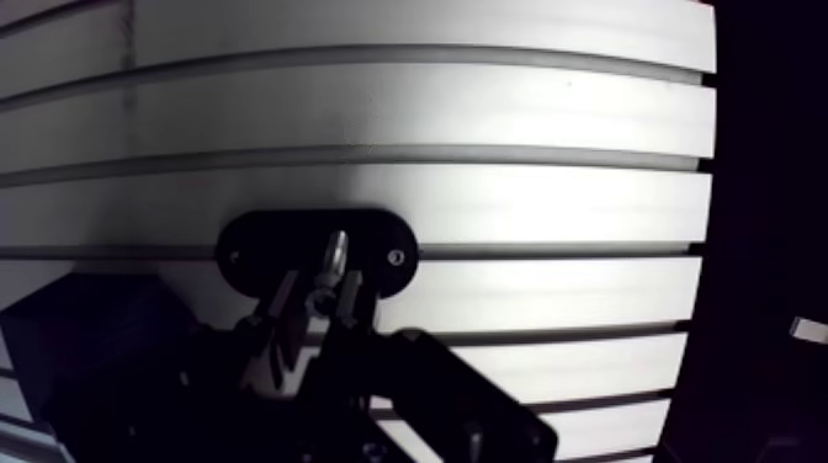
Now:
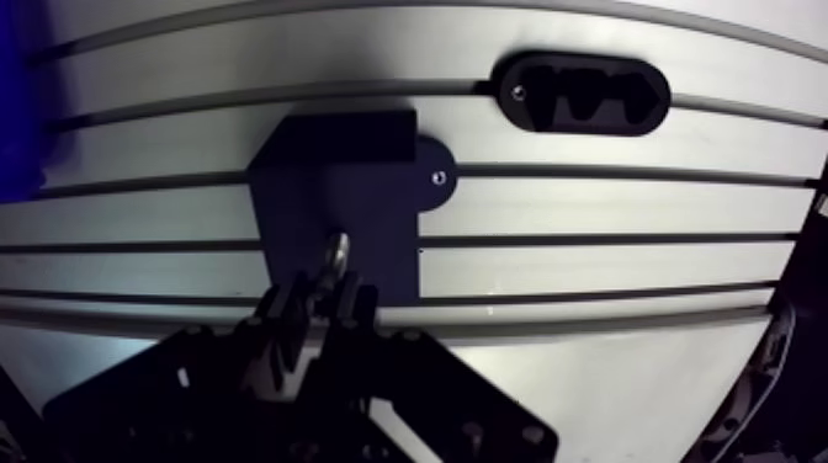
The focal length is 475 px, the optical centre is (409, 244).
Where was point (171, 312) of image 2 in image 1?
[20, 433]
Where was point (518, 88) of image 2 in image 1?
[236, 252]
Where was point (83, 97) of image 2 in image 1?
out of view
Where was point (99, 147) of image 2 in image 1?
out of view
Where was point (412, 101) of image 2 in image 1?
[156, 266]
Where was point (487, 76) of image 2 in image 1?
[215, 242]
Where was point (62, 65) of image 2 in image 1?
out of view
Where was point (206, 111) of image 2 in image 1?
[21, 261]
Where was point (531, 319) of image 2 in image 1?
out of view
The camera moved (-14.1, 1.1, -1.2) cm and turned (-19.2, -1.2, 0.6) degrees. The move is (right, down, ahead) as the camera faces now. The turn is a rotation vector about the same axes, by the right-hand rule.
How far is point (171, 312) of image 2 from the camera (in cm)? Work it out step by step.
Match in image 1: (20, 433)
Lens distortion: too large to triangulate
Depth by eye ≈ 33.9 cm
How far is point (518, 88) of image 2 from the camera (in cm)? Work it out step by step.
Match in image 1: (236, 252)
Lens distortion: too large to triangulate
Depth by eye ≈ 23.4 cm
